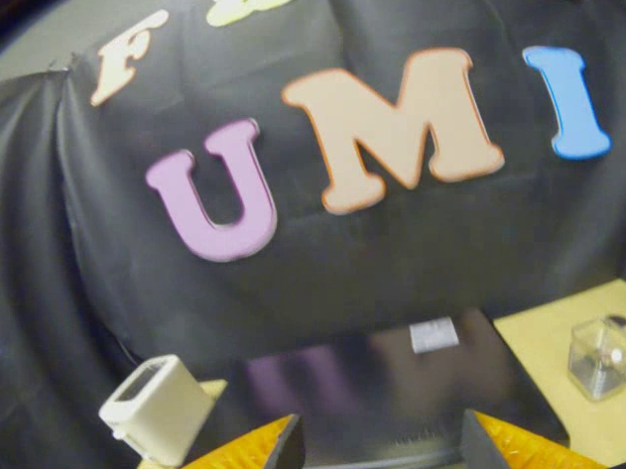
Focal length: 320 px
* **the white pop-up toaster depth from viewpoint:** 0.434 m
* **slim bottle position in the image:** not in view
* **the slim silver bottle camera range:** not in this picture
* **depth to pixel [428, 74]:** 0.554 m
